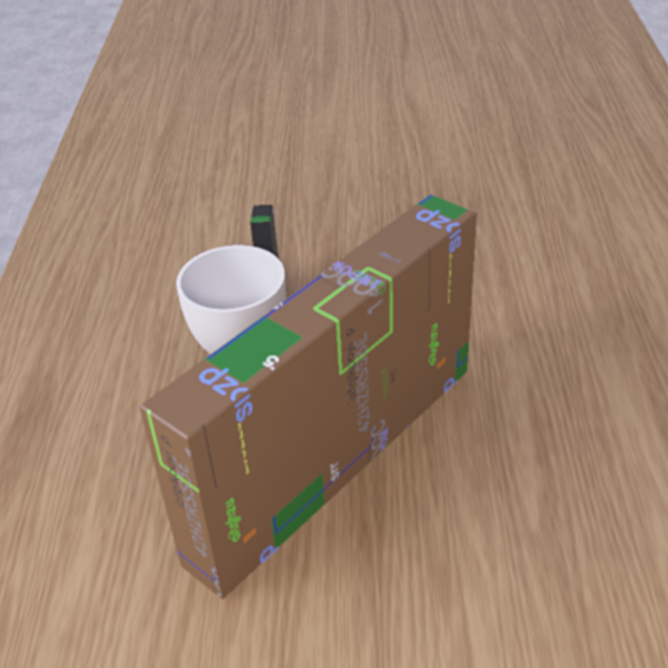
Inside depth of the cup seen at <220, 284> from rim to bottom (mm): 46
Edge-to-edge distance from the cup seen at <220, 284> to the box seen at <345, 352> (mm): 68
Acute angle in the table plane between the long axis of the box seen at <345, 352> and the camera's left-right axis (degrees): 49
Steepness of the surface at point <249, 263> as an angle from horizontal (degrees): 88
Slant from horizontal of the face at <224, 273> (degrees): 85
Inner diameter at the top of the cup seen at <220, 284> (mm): 61
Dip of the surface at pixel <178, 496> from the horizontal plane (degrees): 90
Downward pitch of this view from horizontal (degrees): 41
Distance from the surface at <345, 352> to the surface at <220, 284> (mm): 180
